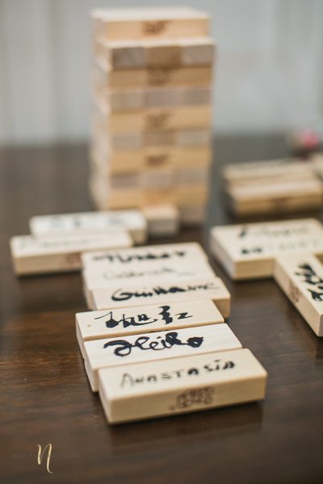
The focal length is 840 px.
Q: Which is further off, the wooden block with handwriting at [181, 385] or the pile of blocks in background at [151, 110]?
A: pile of blocks in background
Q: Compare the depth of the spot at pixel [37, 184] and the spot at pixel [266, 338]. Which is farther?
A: spot at pixel [37, 184]
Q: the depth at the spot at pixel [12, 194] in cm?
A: 62.8
